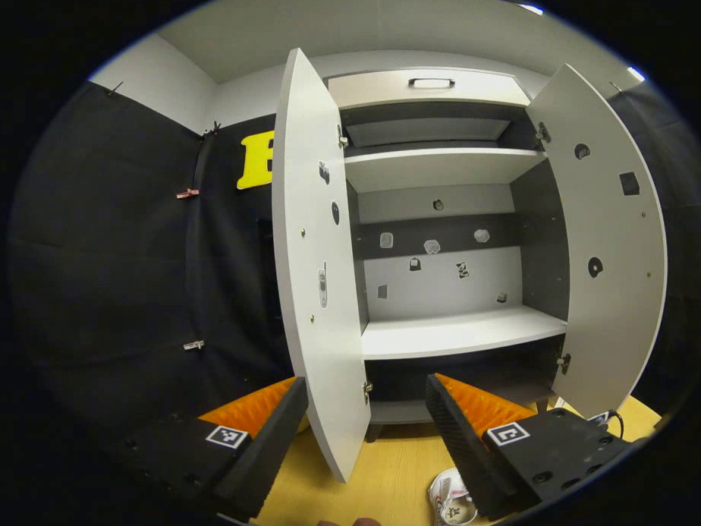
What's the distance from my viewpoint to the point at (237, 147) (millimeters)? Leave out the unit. 962
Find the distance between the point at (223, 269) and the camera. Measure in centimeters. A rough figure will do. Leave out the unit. 94
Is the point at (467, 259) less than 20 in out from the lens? no
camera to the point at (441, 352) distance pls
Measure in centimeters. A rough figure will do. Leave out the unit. 43
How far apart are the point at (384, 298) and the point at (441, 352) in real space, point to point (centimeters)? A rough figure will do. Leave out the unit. 33
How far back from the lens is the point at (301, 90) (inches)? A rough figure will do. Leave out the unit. 10
